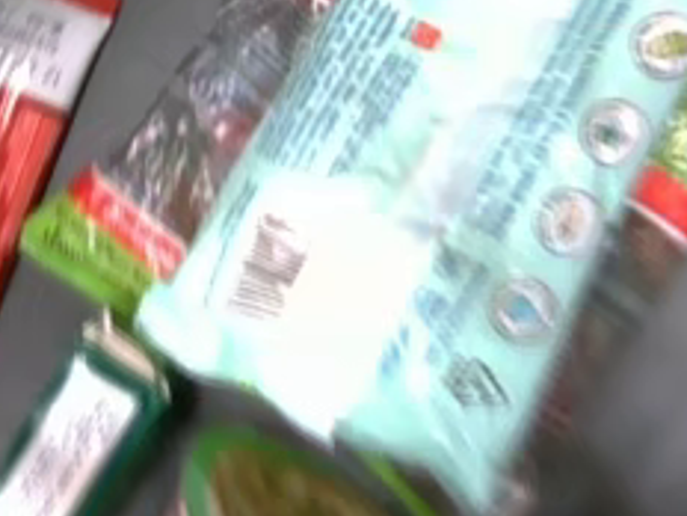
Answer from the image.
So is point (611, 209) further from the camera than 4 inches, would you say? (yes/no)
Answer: yes
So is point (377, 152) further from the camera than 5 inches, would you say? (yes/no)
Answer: yes
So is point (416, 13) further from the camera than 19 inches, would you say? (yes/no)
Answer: no
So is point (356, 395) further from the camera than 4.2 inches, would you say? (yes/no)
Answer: yes
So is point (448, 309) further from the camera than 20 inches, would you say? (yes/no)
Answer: no
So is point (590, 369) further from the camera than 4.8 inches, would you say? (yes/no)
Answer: yes
